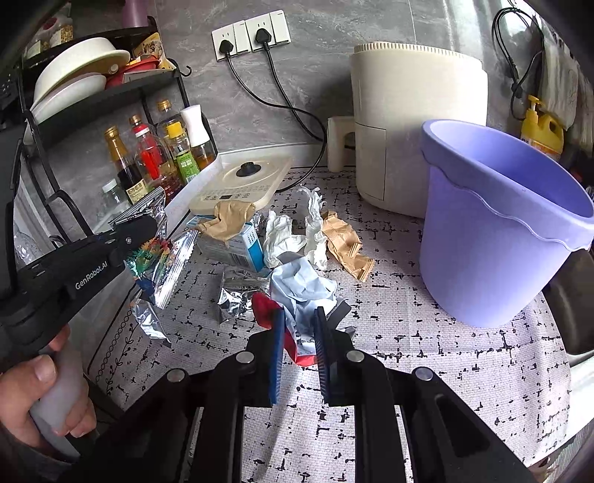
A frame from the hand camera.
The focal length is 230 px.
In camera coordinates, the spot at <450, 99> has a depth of 0.173 meters.
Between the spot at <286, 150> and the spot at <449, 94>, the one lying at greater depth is the spot at <286, 150>.
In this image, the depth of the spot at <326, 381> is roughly 0.068 meters.
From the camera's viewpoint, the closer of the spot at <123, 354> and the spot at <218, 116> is the spot at <123, 354>.
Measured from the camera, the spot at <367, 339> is 0.204 meters away.
